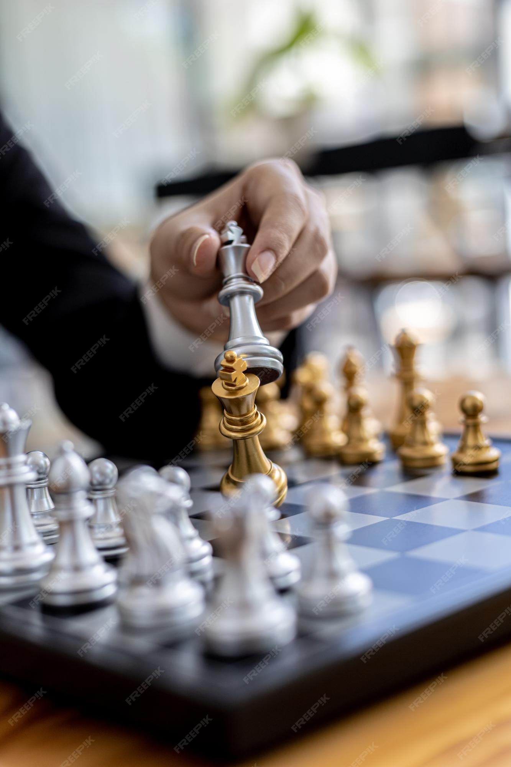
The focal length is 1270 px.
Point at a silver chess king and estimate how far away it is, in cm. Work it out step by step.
Pixel: (244, 308)
Endpoints: (225, 224), (261, 383)
Size in pixels = √((261 − 225)² + (383 − 224)²) = 163 px
Actual size ≈ 6.4 cm
Depth = focal length × actual size ÷ size in pixels = 1270 × 6.4 ÷ 163 = 49.9 cm
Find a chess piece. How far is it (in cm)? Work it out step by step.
Pixel: (245, 590)
Endpoints: (244, 487), (250, 652)
Size in pixels = √((250 − 244)² + (652 − 487)²) = 165 px
Actual size ≈ 4.8 cm
Depth = focal length × actual size ÷ size in pixels = 1270 × 4.8 ÷ 165 = 36.9 cm
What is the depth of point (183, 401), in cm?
71.6
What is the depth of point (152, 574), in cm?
38.5
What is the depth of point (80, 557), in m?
0.412
